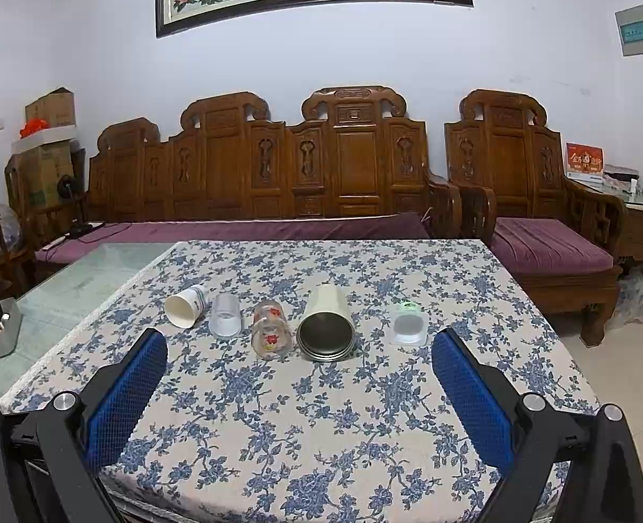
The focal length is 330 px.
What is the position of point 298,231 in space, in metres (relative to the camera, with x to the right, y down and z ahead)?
(-0.100, -0.132, 1.421)

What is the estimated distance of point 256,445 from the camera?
358mm

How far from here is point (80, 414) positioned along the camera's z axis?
0.061 m

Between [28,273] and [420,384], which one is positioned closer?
[420,384]

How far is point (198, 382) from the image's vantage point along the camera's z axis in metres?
0.460

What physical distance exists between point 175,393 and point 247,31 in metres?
1.739

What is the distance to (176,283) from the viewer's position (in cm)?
75.9

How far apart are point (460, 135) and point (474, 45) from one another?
51.7 cm

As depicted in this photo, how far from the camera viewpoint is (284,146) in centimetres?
158.1

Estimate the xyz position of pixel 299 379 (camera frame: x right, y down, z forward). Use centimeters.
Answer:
(-3.1, 17.8, 46.9)

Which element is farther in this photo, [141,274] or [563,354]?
[141,274]

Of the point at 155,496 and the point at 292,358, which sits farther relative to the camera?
the point at 292,358

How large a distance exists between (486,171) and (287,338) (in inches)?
55.02

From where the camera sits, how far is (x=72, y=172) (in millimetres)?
1699

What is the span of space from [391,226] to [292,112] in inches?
30.54

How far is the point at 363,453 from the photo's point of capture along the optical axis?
0.342 meters

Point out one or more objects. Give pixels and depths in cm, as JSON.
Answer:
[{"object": "cream metal tumbler", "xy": [327, 323], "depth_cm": 51.9}, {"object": "white paper cup", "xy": [188, 304], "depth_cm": 57.6}, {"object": "frosted plastic cup", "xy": [226, 315], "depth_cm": 58.2}]

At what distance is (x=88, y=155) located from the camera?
1.788 metres
